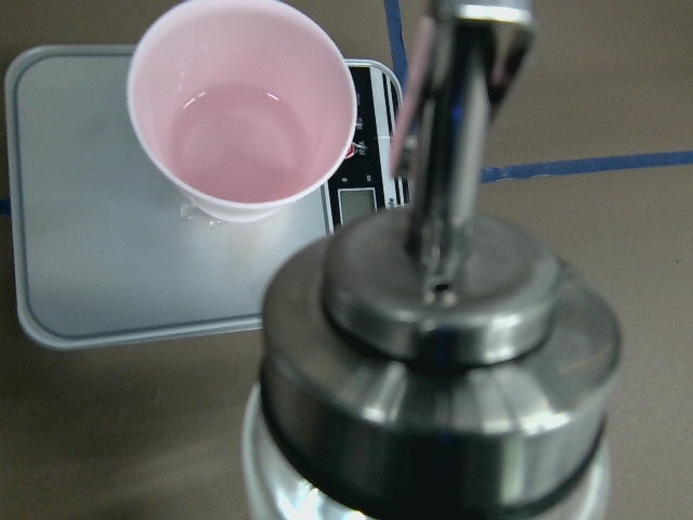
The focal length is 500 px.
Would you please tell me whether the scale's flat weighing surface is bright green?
No, the weighing surface is silvery grey.

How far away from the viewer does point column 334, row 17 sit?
31.1 centimeters.

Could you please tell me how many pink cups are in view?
One

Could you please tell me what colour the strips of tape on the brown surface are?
Blue

